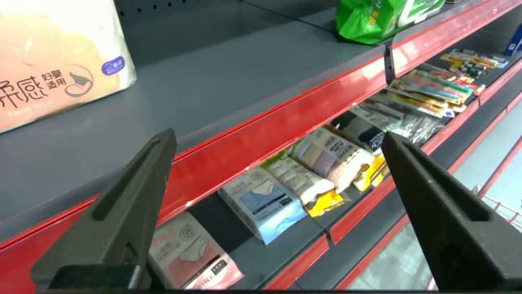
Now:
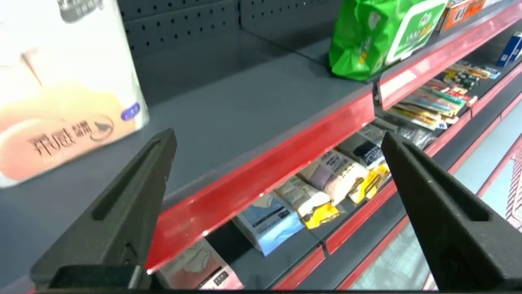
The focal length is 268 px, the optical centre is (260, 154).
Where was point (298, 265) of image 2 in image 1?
[301, 255]
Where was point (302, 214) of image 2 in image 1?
[304, 201]
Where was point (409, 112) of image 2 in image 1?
[414, 100]
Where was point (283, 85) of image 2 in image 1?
[286, 48]
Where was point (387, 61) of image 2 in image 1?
[401, 22]
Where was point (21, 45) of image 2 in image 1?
out of view
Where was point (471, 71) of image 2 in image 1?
[478, 60]
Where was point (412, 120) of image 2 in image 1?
[418, 108]
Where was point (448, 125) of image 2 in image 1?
[455, 113]
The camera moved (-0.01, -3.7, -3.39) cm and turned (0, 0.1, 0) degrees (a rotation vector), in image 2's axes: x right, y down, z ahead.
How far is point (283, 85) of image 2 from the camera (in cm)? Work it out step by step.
Match in image 1: (286, 48)
Lens distortion: small
Corrected for the turn = (286, 48) rotated by (0, -0.1, 0) degrees = (286, 48)
Parallax in y = 48 - 85 = -37 px
Pixels from centre = 48 - 154 = -106 px
Depth = (focal length * move down - pixels from centre * move ahead) / parallax = (268 * (-3.7) - (-106) * (-3.39)) / (-37) = (-991.6 - 359.34) / (-37) = -1350.94 / (-37) = 36.5 cm
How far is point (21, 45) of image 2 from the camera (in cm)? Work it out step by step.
Match in image 1: out of view, so can't triangulate
Depth by eye ≈ 19.7 cm
